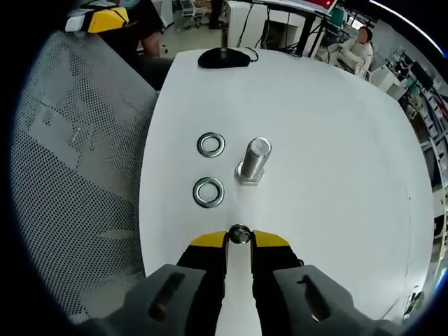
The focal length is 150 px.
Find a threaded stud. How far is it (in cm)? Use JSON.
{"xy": [253, 160], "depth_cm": 12.0}
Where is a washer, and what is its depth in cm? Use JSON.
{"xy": [239, 234], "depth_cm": 11.8}
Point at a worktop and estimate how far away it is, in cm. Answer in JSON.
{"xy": [336, 154], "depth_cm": 19.6}
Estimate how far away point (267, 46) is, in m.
1.685
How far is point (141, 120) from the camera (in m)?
0.204
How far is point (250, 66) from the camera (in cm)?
27.0
